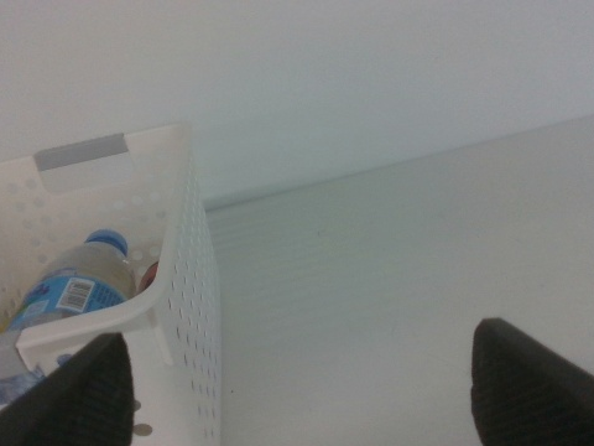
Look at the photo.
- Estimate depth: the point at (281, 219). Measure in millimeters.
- 608 mm
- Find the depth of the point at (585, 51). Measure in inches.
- 25.5 in
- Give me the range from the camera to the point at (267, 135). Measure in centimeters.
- 64.0 cm
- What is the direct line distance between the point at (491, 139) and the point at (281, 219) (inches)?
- 11.0 in
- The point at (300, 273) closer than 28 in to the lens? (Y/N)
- Y
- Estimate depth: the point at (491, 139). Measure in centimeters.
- 68.0 cm
